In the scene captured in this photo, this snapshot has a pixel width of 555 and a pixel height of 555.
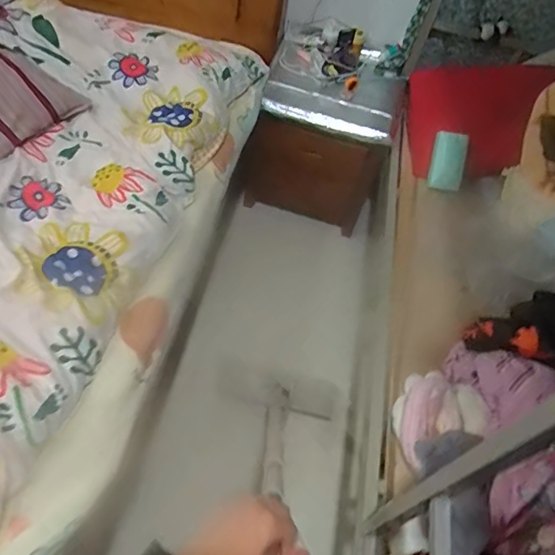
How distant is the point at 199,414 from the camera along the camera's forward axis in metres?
1.273

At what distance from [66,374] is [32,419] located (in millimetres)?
104

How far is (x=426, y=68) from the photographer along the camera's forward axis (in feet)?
5.580

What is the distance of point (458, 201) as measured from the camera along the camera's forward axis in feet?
4.722

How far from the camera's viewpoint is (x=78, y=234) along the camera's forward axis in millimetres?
1036

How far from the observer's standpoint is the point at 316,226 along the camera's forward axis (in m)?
1.985

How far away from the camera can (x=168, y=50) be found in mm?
1440

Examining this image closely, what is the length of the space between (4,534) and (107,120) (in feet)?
3.188

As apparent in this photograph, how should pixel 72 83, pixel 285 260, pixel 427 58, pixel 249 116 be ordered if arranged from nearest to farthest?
pixel 72 83, pixel 249 116, pixel 427 58, pixel 285 260

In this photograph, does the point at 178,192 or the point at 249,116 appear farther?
the point at 249,116

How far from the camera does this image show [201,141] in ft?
4.219

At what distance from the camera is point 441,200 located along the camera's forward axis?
145.0 cm

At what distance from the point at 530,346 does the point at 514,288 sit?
25.4cm

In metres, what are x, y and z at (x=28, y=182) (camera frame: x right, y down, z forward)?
(-0.588, -0.225, 1.152)

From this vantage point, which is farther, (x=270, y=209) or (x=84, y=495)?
(x=270, y=209)

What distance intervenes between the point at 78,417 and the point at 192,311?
65.3 cm

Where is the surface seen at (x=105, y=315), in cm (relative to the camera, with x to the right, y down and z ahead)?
(-34.2, 7.6, 96.9)

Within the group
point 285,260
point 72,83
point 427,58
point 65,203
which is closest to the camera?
point 65,203

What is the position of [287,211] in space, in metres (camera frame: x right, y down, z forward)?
(0.041, -0.270, 1.995)

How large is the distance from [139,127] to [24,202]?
13.76 inches

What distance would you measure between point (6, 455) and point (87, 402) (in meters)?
0.152

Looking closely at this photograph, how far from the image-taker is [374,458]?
101.9 centimetres

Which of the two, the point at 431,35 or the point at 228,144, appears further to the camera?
the point at 431,35
